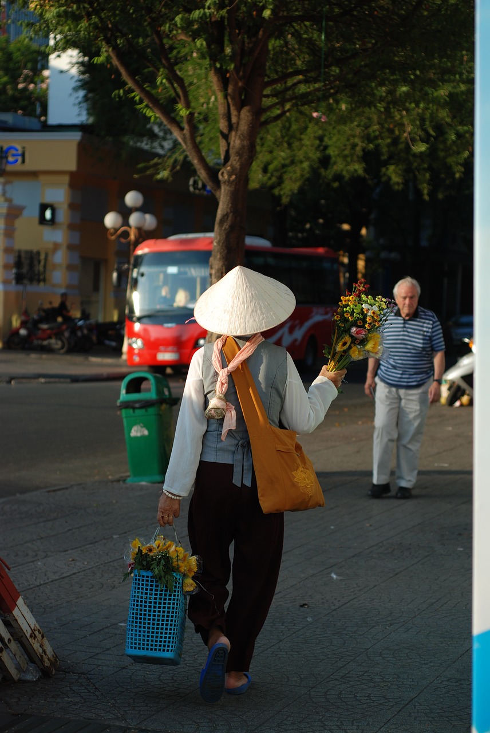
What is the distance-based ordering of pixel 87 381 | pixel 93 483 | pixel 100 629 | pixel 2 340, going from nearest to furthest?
pixel 100 629
pixel 93 483
pixel 87 381
pixel 2 340

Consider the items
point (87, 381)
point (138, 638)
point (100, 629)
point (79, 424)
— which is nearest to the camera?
point (138, 638)

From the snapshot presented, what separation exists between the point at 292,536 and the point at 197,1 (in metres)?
5.43

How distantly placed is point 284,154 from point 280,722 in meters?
16.5

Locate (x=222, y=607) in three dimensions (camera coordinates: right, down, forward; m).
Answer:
(-0.10, 1.06, 4.36)

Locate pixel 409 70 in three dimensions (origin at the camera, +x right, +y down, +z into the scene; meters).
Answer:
(1.90, -3.42, 11.43)

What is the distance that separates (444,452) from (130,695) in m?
8.42

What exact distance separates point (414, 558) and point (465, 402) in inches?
477

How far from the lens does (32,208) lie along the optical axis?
105ft

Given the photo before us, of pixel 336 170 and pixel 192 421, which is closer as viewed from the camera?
pixel 192 421

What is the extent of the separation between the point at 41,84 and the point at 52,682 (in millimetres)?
50928

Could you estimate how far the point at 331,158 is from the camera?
74.0ft

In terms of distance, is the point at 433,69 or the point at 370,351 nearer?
the point at 370,351

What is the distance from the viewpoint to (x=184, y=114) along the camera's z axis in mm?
9961

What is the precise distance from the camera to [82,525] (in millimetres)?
7766

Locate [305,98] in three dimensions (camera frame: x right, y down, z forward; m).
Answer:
(0.71, -3.10, 11.45)

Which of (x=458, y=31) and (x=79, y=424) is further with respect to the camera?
(x=79, y=424)

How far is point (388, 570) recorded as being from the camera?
6.57 metres

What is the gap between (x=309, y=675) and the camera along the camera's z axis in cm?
461

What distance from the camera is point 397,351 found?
8984mm

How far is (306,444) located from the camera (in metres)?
12.9

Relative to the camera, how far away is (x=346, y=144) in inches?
765

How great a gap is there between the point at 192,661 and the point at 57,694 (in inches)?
30.3
